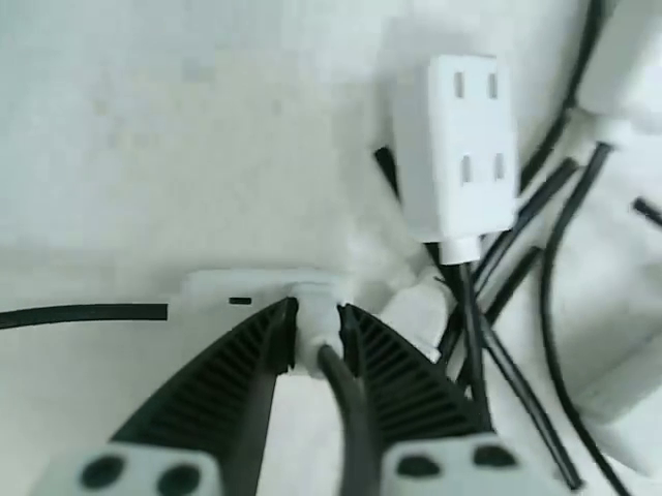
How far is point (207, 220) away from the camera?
14.9 cm

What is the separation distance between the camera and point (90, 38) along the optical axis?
0.141 m

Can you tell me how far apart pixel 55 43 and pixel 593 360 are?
195 millimetres

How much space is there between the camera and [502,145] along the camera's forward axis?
0.397ft

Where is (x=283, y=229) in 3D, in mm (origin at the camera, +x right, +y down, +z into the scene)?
(-18, -6, 148)

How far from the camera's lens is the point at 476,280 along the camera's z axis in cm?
14.2

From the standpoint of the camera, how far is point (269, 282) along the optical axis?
0.147 meters

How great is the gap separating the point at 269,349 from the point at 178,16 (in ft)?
0.338

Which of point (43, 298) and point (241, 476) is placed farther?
point (43, 298)

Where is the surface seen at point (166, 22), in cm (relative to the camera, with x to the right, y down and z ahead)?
(-5.2, -6.8, 14.0)

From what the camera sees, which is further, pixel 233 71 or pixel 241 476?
pixel 233 71

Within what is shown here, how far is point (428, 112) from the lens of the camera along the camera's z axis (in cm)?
11.7

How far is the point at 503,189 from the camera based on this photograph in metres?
0.122

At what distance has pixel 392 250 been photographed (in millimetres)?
148

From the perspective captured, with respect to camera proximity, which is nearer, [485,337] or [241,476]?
[241,476]

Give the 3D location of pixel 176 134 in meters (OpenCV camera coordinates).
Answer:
(-0.051, -0.035, 0.145)

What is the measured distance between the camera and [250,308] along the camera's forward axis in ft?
0.484

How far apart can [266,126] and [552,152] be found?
0.087 meters

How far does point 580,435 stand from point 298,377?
92 mm

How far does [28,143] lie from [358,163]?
0.340 feet
